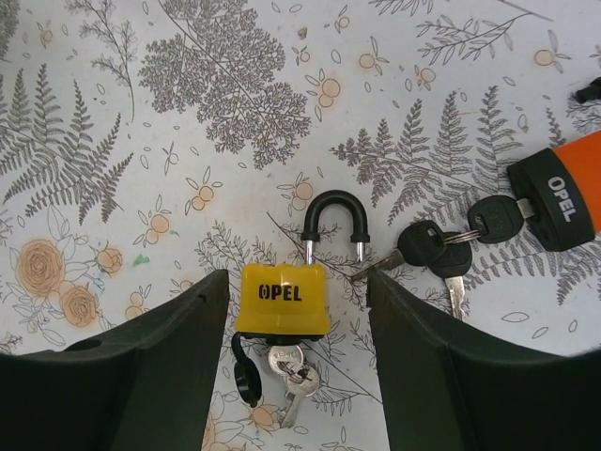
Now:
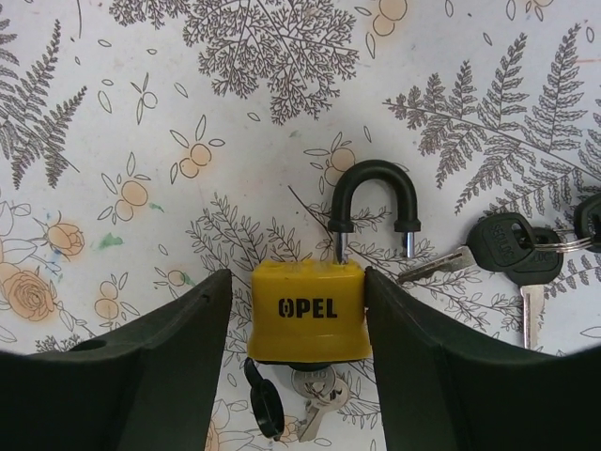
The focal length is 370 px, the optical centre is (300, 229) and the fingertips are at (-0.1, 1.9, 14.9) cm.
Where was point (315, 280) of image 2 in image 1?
[286, 271]
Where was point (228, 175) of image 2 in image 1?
[225, 207]
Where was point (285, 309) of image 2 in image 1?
[264, 292]
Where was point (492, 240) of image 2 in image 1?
[414, 241]
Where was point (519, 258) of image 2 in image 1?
[436, 255]
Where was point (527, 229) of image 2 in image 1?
[438, 231]
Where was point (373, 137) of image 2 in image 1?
[324, 174]
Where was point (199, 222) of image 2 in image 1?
[204, 242]
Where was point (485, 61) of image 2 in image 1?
[396, 118]
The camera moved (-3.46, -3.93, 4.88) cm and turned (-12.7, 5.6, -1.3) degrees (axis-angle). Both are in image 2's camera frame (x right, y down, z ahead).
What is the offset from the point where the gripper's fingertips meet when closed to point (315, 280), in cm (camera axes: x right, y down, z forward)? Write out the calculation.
In image 1: (286, 271)
Lens distortion: small
Without the rotation = (286, 271) rotated by (12.7, -5.6, 1.3) degrees = (249, 188)
Parallax in y = 188 - 280 = -92 px
Pixels from centre = 188 - 229 = -41 px
Depth = (focal length * move down - pixels from centre * move ahead) / parallax = (370 * (-3.93) - (-41) * 4.88) / (-92) = (-1454.1 - (-200.08)) / (-92) = -1254.02 / (-92) = 13.6 cm
Right of the camera = (x - centre x) * depth / focal length = (315 - 300) * 13.6 / 370 = 0.6 cm
Down from the camera = (y - centre y) * depth / focal length = (280 - 229) * 13.6 / 370 = 1.9 cm
Offset = (right, down, depth) - fingertips = (0.6, 1.9, 13.6) - (-0.1, 1.9, 14.9) = (0.7, 0.0, -1.3) cm
Between the fingers? maybe
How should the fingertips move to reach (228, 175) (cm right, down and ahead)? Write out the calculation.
In image 1: (225, 207)
Lens distortion: small
Without the rotation = (225, 207) rotated by (12.7, -5.6, 1.3) degrees = (184, 118)
Parallax in y = 118 - 175 = -57 px
Pixels from centre = 118 - 229 = -111 px
Depth = (focal length * move down - pixels from centre * move ahead) / parallax = (370 * (-3.93) - (-111) * 4.88) / (-57) = (-1454.1 - (-541.68)) / (-57) = -912.42 / (-57) = 16.0 cm
Right of the camera = (x - centre x) * depth / focal length = (228 - 300) * 16.0 / 370 = -3.1 cm
Down from the camera = (y - centre y) * depth / focal length = (175 - 229) * 16.0 / 370 = -2.3 cm
Offset = (right, down, depth) - fingertips = (-3.1, -2.3, 16.0) - (-0.1, 1.9, 14.9) = (-3.0, -4.2, 1.1) cm
Between the fingers? no
